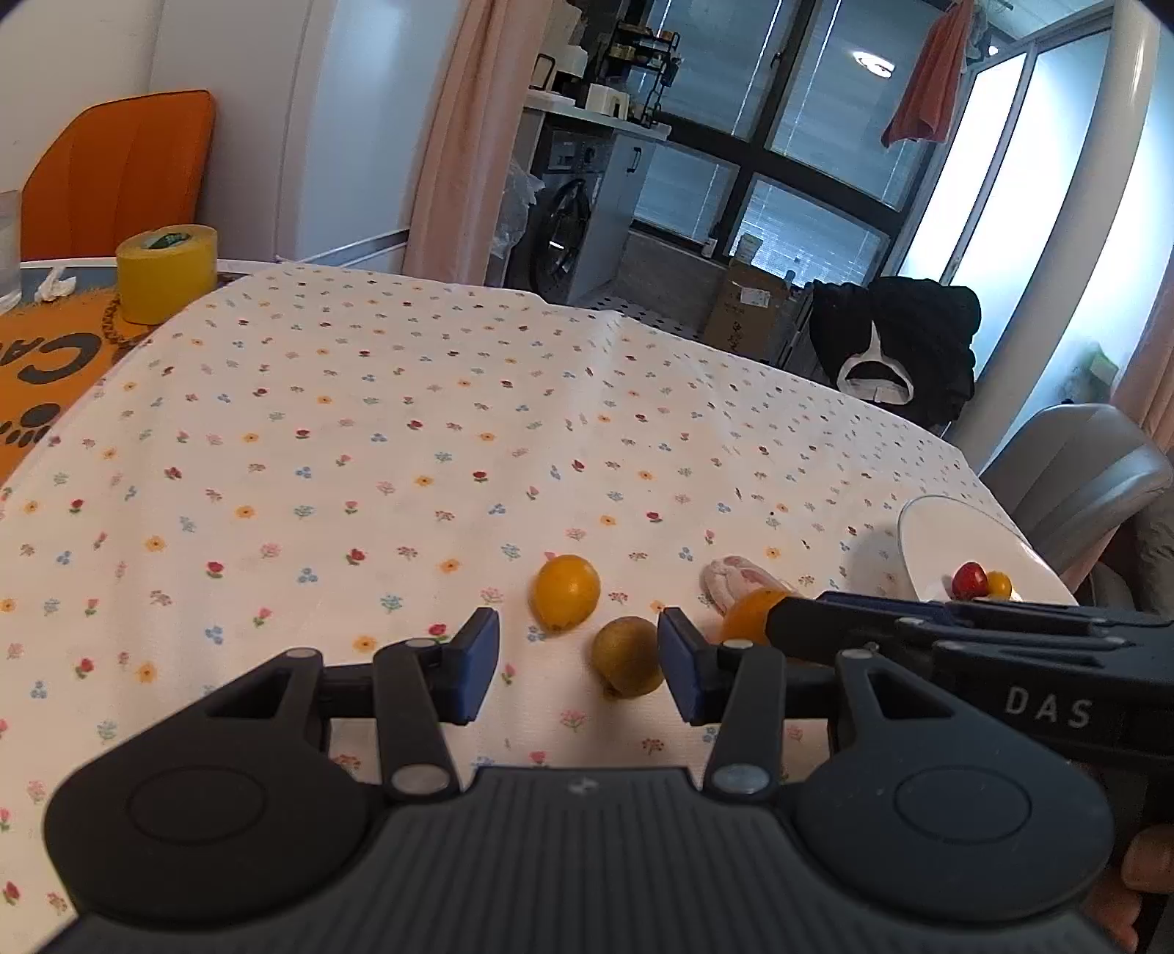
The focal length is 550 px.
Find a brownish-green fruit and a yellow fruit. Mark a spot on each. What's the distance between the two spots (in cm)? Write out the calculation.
Brownish-green fruit: at (628, 654), depth ≈ 17.4 cm
Yellow fruit: at (565, 591), depth ≈ 18.9 cm
Offset across the image ≈ 2.8 cm
Depth offset = 18.9 − 17.4 = 1.5 cm
Total distance = √(offset across the image² + depth offset²) = √(2.8² + 1.5²) = 3.2 cm
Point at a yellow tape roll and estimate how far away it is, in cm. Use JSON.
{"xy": [167, 271], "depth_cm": 26.0}
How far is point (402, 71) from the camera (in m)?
0.694
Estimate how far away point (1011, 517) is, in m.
0.950
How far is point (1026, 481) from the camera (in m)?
0.928
